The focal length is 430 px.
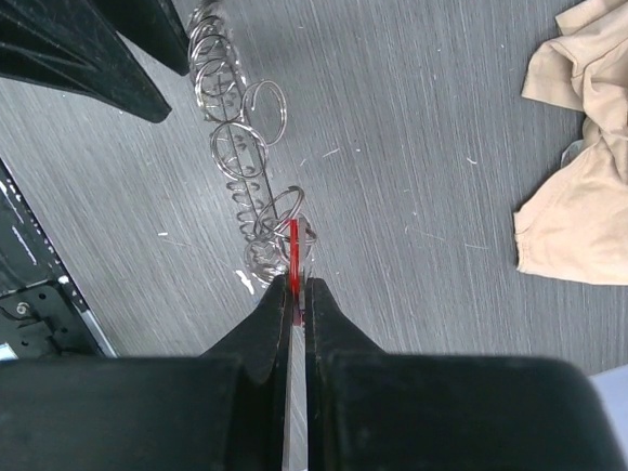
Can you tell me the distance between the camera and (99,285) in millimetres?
400

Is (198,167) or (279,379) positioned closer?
(279,379)

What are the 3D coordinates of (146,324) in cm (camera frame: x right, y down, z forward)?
(-16.8, 8.9, 42.3)

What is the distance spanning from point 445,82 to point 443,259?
0.575 feet

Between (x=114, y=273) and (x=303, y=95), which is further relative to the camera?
(x=114, y=273)

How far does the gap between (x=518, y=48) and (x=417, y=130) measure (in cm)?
11.1

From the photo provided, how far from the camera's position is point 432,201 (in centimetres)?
41.8

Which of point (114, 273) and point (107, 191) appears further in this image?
point (114, 273)

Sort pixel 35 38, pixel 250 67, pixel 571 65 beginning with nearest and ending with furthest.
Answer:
pixel 35 38, pixel 250 67, pixel 571 65

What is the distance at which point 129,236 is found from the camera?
0.39m

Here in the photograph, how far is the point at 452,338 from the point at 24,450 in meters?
0.50

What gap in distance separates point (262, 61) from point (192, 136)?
0.284 ft

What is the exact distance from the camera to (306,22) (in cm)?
34.0

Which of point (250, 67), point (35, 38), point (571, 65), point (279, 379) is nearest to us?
point (279, 379)

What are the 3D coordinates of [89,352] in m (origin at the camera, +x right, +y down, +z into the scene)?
(-0.222, 0.115, 0.413)

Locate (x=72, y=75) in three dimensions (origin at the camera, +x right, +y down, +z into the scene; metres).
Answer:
(-0.090, -0.059, 0.155)

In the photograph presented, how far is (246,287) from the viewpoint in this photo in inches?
16.70

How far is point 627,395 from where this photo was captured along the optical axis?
55.5 cm

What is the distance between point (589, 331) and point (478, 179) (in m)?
0.26

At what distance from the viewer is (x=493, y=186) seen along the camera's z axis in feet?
1.38

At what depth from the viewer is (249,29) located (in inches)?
13.23

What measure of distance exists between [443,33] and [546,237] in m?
0.23

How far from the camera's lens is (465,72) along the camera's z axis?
14.74 inches
